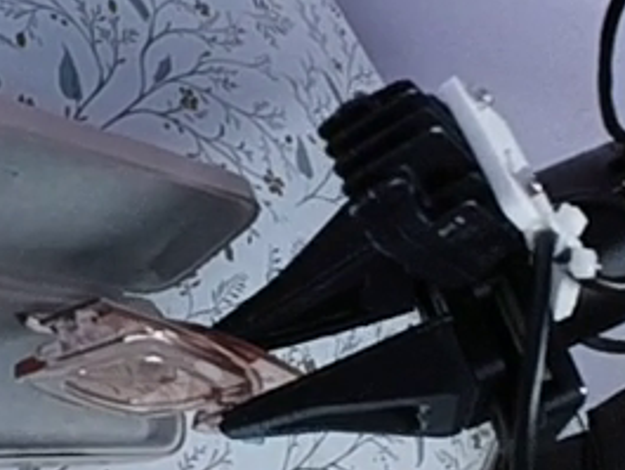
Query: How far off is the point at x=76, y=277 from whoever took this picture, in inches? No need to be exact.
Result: 12 inches
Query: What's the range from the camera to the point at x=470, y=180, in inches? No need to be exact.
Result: 6 inches
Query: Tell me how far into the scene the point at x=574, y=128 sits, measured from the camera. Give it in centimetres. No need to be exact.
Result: 70 centimetres
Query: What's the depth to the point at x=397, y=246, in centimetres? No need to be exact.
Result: 16 centimetres
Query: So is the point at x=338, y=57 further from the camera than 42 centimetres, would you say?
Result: Yes
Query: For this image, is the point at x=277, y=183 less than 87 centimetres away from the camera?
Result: Yes
